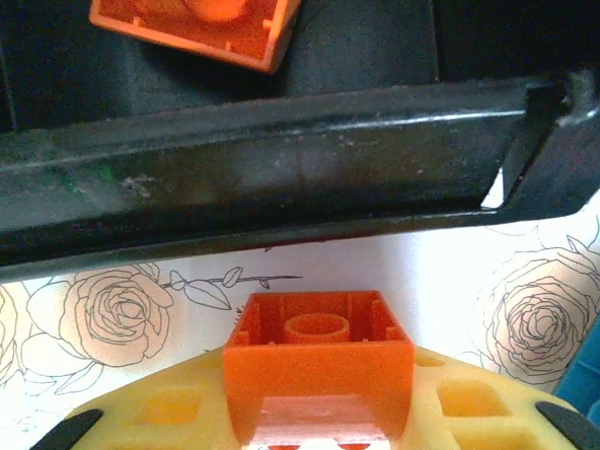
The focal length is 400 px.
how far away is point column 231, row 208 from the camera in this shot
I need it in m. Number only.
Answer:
0.060
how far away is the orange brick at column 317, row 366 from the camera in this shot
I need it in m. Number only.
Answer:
0.066
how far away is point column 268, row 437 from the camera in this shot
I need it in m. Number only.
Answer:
0.074
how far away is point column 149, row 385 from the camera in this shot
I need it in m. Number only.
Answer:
0.072
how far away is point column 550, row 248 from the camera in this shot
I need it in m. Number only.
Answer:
0.095
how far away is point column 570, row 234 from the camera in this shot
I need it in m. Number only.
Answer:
0.094
